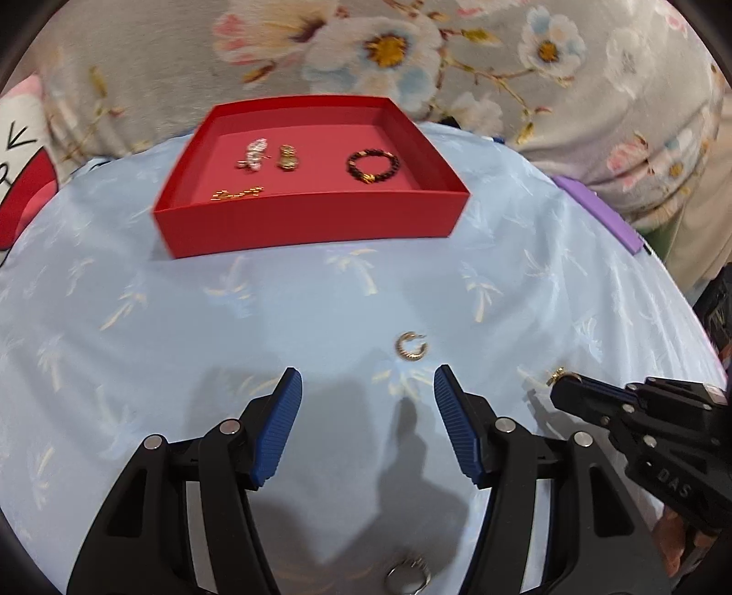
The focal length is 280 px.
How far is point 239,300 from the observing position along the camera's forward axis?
0.167 meters

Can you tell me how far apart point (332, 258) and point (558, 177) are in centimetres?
58.3

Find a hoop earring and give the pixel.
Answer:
[410,346]

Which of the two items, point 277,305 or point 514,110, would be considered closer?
point 277,305

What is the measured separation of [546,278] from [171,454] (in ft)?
0.960

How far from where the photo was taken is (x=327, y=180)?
0.265 meters

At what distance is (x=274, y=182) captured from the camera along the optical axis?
253 millimetres

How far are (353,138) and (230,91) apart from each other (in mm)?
229

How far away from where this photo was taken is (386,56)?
319 mm

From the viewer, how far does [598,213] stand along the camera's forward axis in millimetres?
416

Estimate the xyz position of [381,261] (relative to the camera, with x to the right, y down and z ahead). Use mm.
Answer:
(11, -27, 210)

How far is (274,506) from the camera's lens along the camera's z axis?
0.094 meters

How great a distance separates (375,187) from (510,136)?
0.422m

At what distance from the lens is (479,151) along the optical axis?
36.8 centimetres

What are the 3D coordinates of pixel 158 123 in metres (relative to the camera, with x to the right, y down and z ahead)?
(-0.347, -0.290, 0.304)

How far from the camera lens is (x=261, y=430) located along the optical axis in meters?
0.073

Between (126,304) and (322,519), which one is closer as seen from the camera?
(322,519)

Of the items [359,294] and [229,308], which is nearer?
[229,308]
